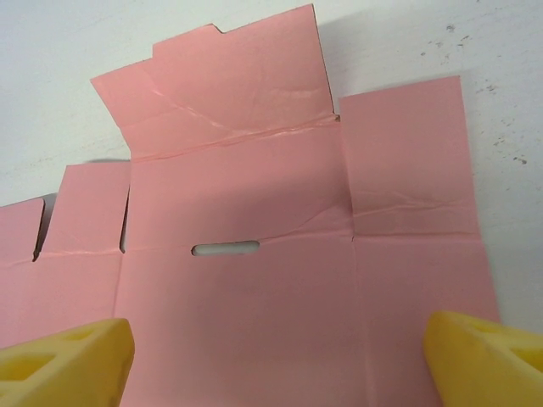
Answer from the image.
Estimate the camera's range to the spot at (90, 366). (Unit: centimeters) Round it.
8 cm.

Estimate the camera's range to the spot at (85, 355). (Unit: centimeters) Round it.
7 cm.

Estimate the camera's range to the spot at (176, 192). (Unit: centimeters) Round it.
15 cm.

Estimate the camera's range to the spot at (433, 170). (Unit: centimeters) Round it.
11 cm.

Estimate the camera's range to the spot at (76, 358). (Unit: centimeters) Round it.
7 cm.

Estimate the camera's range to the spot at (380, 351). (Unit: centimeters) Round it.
10 cm.

